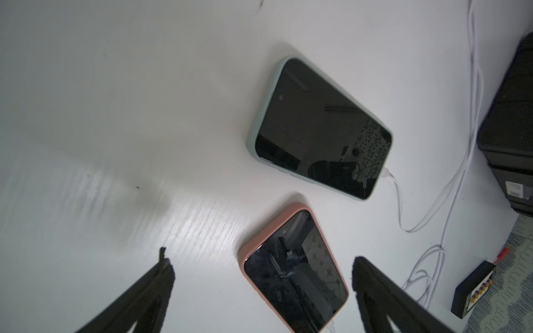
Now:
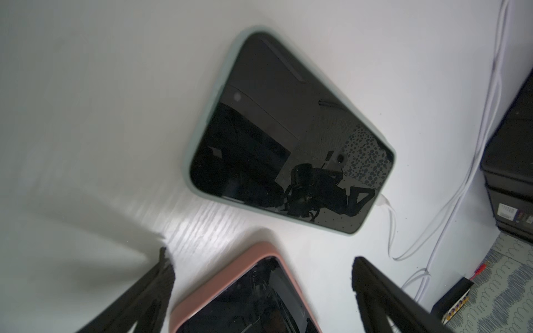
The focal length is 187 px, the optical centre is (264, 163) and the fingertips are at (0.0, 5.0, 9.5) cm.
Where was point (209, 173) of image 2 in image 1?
[265, 146]
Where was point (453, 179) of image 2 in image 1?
[453, 158]
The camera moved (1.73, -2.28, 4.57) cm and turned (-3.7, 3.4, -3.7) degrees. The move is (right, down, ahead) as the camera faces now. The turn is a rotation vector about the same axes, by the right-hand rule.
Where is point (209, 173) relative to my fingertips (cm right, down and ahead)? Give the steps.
Same point in image 1: (265, 146)
Lens distortion: small
With the camera's turn undone = (265, 146) rotated by (3.7, -3.4, 3.7) degrees = (255, 133)
Shift in x = 255 - 209 = 46 px
Pixels from centre = 255 - 264 = -9 px
Depth = (focal length × move right - pixels from centre × move ahead) / shift = (187 × 1.73 - (-9) × 4.57) / 46 = (323.51 - (-41.13)) / 46 = 364.64 / 46 = 7.9 cm
Right of the camera = (x - centre x) × depth / focal length = (209 - 264) × 7.9 / 187 = -2.3 cm
Down from the camera = (y - centre y) × depth / focal length = (173 - 163) × 7.9 / 187 = 0.4 cm
From the fingertips = (right, down, depth) - fingertips = (-2.3, 0.4, 7.9) - (0.0, 5.0, 9.5) = (-2.3, -4.6, -1.6) cm
Would the fingertips close on that exact spot? no
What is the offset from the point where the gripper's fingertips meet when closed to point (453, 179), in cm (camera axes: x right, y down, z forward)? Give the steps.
Same point in image 1: (453, 158)
Lens distortion: small
With the camera's turn undone = (453, 158) rotated by (3.7, -3.4, 3.7) degrees = (432, 158)
Shift in x = 432 - 453 = -21 px
Pixels from centre = 432 - 264 = 168 px
Depth = (focal length × move right - pixels from centre × move ahead) / shift = (187 × 1.73 - 168 × 4.57) / (-21) = (323.51 - 767.76) / (-21) = -444.25 / (-21) = 21.2 cm
Right of the camera ≈ 21.6 cm
Down from the camera ≈ 1.7 cm
From the fingertips = (right, down, depth) - fingertips = (21.6, 1.7, 21.2) - (0.0, 5.0, 9.5) = (21.6, -3.3, 11.7) cm
Would the fingertips close on that exact spot? no
